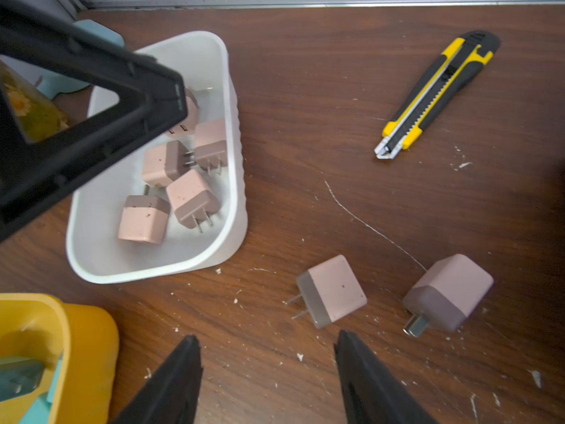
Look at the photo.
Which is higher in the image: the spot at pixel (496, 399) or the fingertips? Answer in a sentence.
In the image, the fingertips appear higher than the spot at pixel (496, 399).
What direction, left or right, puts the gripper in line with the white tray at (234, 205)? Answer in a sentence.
Aligning the TCP with the white tray at (234, 205) requires a shift to the left.
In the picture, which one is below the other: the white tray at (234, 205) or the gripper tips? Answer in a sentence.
In the picture, the gripper tips are below the white tray at (234, 205).
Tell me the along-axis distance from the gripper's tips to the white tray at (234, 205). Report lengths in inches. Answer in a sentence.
The forward offset of the white tray at (234, 205) from the gripper's fingertips along the gripper's axis is 4.5 inches.
